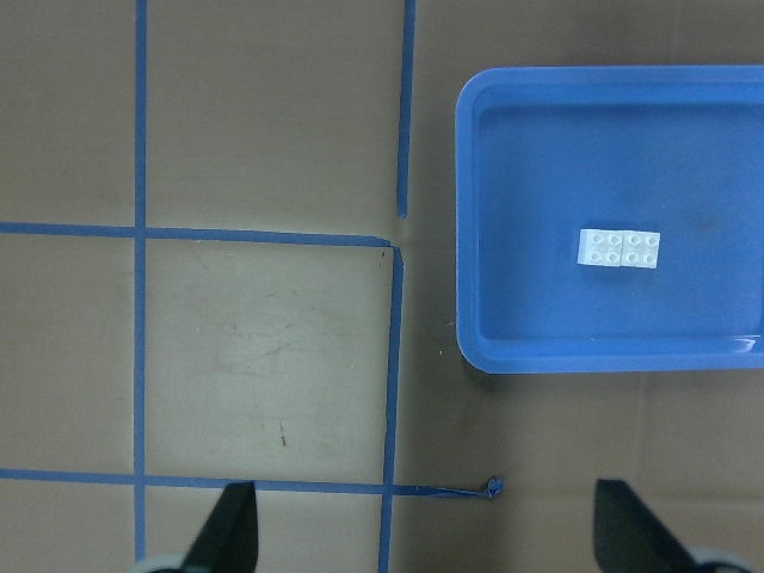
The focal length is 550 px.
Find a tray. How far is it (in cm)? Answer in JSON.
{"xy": [646, 148], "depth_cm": 50.8}
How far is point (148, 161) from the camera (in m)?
0.510
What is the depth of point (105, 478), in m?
0.538
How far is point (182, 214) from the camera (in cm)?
51.5
